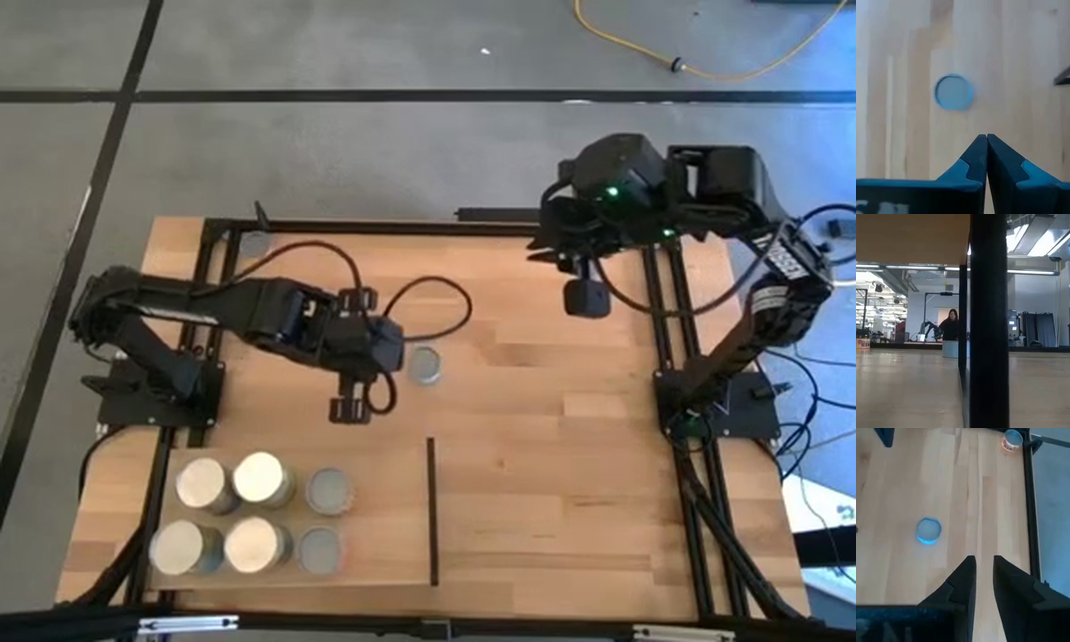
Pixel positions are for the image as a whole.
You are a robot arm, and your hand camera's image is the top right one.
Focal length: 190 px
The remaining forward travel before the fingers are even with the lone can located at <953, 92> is 24 cm.
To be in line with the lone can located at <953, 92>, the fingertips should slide 4 cm to the left.
